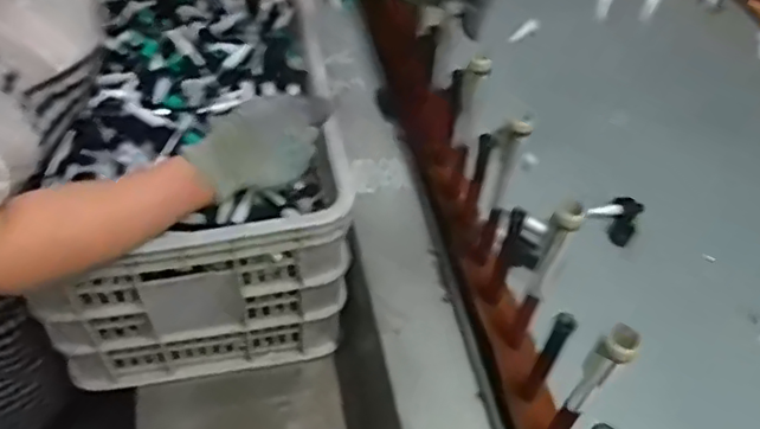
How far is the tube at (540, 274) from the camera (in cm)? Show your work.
Endpoints: (576, 201), (506, 339)
True size ≈ 14.2 cm
Size in pixels = √((576 - 506)² + (339 - 201)²) = 155 px
Focal length ≈ 700 px
Depth = focal length × true size / size in pixels = 700 × 14.2 / 155 = 64.1 cm
